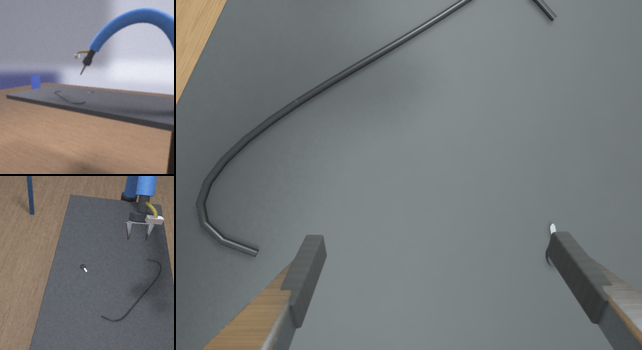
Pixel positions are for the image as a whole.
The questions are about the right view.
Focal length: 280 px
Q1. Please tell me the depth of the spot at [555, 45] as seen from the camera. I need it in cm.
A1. It's about 30.4cm away.

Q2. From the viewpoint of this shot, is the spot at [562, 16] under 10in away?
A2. Nope

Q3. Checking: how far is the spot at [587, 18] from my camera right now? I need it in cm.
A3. The spot at [587, 18] sits about 31.4cm away.

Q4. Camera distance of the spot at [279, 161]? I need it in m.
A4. It's 0.239m away.

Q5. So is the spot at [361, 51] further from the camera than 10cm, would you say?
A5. Yep

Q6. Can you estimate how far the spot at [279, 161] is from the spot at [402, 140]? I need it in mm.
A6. Approximately 110mm.

